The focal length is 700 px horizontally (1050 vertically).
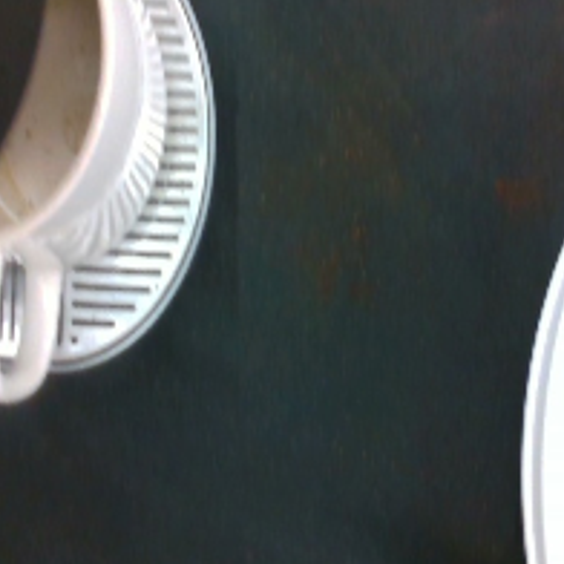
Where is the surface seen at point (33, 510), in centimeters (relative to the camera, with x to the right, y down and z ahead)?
(-12.4, 7.6, 36.1)

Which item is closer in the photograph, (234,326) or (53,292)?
(53,292)

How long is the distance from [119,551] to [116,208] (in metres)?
0.123

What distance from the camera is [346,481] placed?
1.181 feet

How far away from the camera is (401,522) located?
1.177 feet

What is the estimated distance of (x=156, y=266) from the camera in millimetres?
339

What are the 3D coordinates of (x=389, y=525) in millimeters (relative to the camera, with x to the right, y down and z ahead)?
(55, 82, 359)

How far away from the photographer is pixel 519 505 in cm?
35.7

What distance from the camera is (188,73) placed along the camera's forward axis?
34.0cm

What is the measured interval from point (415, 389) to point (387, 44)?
12.0cm

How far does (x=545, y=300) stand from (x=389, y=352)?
0.265 ft

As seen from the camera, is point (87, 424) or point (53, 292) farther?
point (87, 424)

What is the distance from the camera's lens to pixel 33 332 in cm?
31.1

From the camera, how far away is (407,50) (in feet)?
1.192

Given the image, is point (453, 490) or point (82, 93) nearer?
point (82, 93)

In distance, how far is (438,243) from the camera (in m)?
0.361

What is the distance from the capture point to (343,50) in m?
0.364

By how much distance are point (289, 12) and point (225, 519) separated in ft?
0.578

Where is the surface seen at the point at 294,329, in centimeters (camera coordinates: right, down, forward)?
(0.7, 1.6, 36.2)

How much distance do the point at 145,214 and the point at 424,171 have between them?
5.57 inches

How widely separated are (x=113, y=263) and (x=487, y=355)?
18.9 cm
